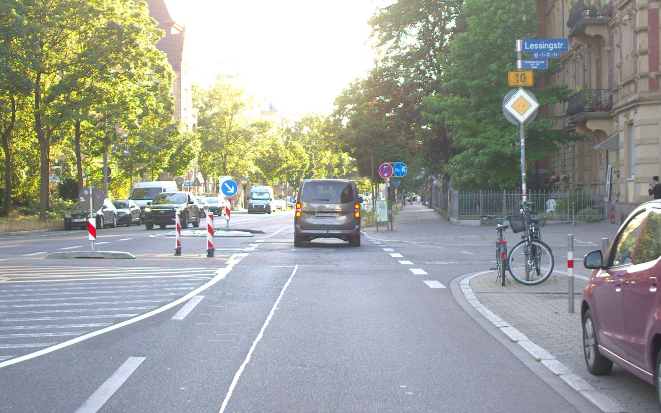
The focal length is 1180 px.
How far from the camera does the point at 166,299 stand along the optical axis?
1603 centimetres

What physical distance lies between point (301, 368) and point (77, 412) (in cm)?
259

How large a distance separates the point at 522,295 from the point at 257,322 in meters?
4.96

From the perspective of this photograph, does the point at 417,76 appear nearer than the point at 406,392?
No

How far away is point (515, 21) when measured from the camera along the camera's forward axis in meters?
49.7

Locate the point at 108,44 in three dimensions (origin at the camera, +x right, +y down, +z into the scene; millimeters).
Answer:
(-9541, -6837, 51333)

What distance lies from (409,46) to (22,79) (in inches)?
794

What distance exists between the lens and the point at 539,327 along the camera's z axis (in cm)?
1315

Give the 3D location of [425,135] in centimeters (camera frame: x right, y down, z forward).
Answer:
(559, -380, 6777)

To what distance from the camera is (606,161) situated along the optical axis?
50466mm

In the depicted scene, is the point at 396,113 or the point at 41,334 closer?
the point at 41,334

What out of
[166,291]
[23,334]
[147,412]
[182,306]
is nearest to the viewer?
[147,412]

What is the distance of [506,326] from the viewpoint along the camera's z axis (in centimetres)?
1335

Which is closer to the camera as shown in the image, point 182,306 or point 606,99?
point 182,306

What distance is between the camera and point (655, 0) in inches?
1527

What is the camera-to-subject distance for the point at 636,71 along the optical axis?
41906mm

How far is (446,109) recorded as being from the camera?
59.8m

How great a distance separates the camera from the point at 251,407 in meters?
8.23

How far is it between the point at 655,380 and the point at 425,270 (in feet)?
46.6

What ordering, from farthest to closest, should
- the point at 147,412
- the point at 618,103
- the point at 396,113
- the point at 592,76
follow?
the point at 396,113
the point at 592,76
the point at 618,103
the point at 147,412

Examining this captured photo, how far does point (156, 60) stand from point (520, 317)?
4251 cm

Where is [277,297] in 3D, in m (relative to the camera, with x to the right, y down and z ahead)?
(-0.70, 1.32, 16.41)

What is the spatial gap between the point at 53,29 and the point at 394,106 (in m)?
24.5
